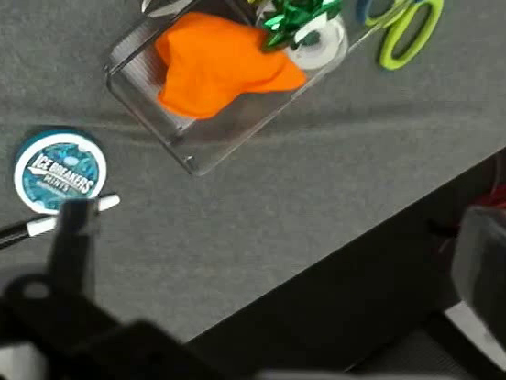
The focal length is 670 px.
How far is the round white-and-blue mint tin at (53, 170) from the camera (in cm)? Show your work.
Physical span ~ 7.9 cm
Edge pixels: (15, 186), (102, 151)
Apparent span = sqrt((102 - 15)**2 + (186 - 151)**2) = 94 px
Depth = focal length * physical span / apparent span = 670 * 7.9 / 94 = 56.3 cm
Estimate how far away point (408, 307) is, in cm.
199.5
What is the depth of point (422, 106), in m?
0.67
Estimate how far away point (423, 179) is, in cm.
72.3
